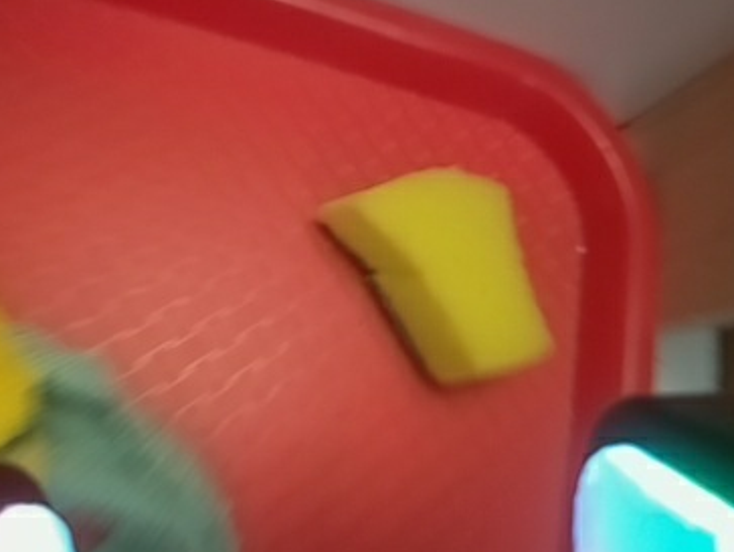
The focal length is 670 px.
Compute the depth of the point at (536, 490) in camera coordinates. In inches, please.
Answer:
7.4 inches
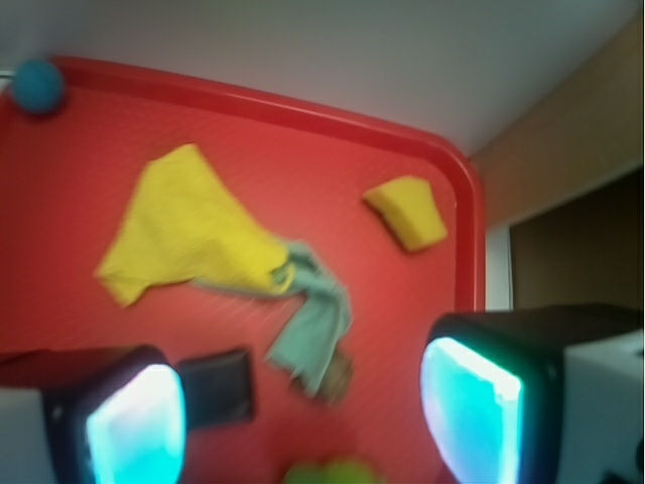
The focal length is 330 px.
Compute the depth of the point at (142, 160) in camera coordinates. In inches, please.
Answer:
9.7 inches
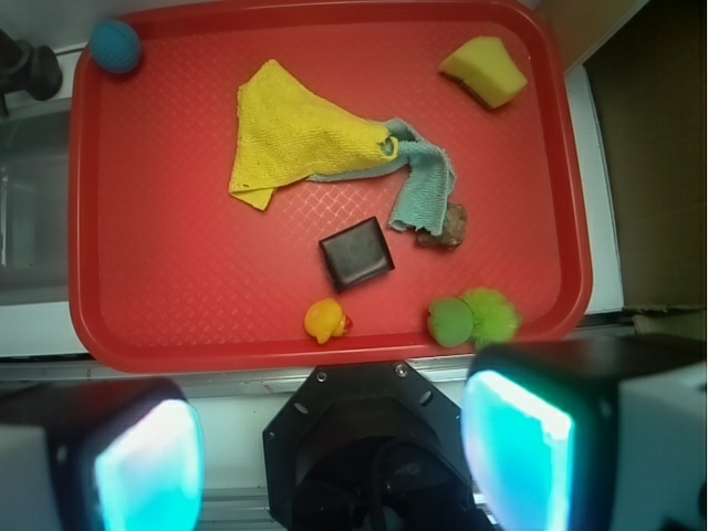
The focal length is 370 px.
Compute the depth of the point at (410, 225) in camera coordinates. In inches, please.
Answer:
11.1 inches
